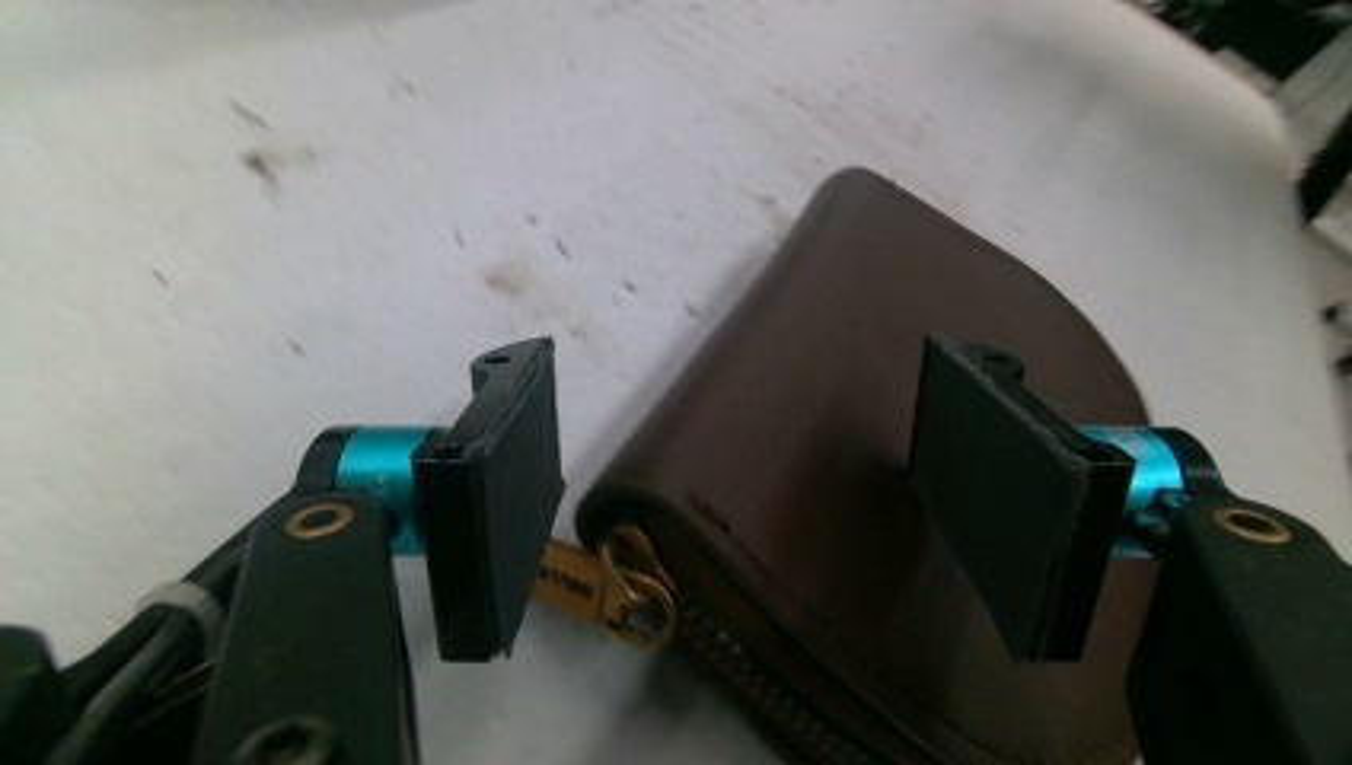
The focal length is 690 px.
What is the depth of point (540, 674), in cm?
9.4
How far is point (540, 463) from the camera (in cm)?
8.5
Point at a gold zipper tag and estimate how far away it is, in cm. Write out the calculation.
Pixel: (613, 588)
Opposite edges: (548, 546), (673, 603)
Span in pixels = √((673 - 548)² + (603 - 546)²) = 137 px
Actual span ≈ 1.7 cm
Distance = focal length × actual span / span in pixels = 690 × 1.7 / 137 = 8.6 cm
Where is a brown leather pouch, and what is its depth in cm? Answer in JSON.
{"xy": [805, 537], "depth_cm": 8.4}
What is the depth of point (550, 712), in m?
0.09
